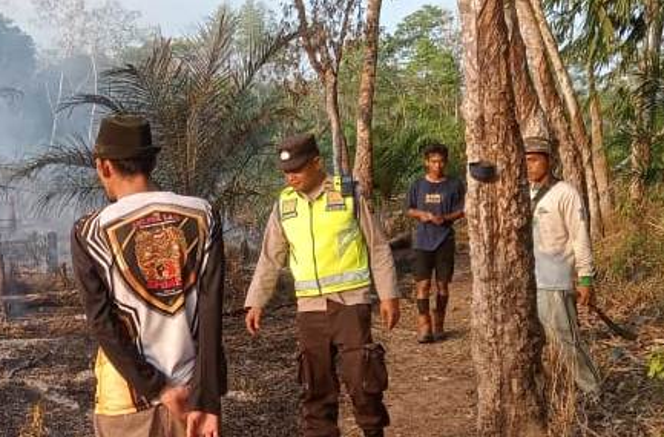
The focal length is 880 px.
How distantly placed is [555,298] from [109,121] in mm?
3523

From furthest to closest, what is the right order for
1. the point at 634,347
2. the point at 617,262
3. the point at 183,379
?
the point at 617,262
the point at 634,347
the point at 183,379

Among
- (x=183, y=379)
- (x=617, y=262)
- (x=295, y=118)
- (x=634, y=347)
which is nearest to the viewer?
(x=183, y=379)

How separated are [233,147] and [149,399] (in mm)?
8632

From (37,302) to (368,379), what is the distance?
27.7 feet

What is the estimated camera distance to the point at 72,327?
10.1 meters

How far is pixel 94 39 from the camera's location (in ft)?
200

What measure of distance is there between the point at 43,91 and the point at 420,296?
43701 millimetres

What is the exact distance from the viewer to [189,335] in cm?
316

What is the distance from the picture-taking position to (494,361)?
5.04 metres

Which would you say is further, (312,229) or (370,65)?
(370,65)

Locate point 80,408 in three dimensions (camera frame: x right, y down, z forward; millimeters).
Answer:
(-1946, 1469, 6686)

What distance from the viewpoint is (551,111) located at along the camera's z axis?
1148cm

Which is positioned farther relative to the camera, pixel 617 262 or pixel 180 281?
pixel 617 262

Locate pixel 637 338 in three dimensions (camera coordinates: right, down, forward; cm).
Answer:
(252, 99, 734)

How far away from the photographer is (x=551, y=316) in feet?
18.7

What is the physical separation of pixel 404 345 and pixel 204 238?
19.3 feet

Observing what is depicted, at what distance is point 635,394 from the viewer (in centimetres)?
574

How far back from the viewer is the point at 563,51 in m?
12.3

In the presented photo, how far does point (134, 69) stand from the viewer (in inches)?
427

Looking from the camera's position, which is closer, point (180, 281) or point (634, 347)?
point (180, 281)

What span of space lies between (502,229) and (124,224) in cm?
257

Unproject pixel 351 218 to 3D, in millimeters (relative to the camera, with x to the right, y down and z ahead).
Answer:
(107, 3, 4852)
